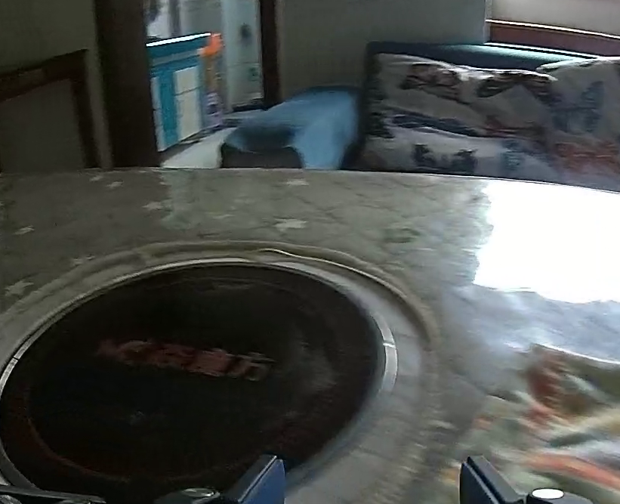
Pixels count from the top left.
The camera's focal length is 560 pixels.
Relative to the camera, the spot at (255, 501) sits at a depth of 101mm.
The segment joining the spot at (75, 261) and the spot at (202, 211) has a length of 129mm.
Looking at the spot at (202, 211) and the spot at (43, 15), the camera sits closer to the spot at (202, 211).
The spot at (75, 261) is at a depth of 444mm.
